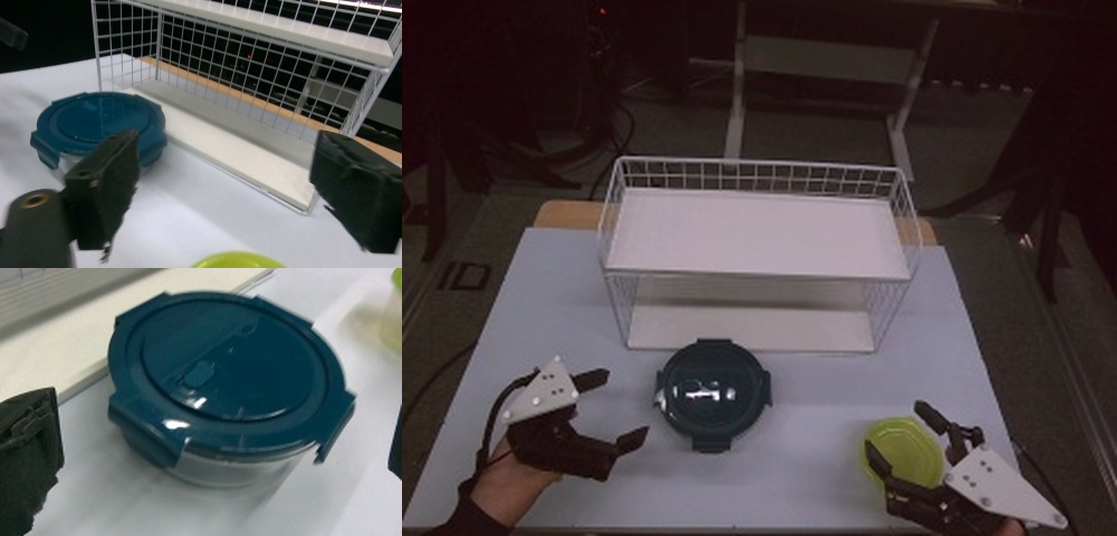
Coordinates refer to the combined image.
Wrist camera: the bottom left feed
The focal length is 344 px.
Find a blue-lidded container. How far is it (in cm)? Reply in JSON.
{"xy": [229, 385], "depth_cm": 19.4}
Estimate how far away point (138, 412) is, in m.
0.175
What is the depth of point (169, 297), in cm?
25.1
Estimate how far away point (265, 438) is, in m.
0.172
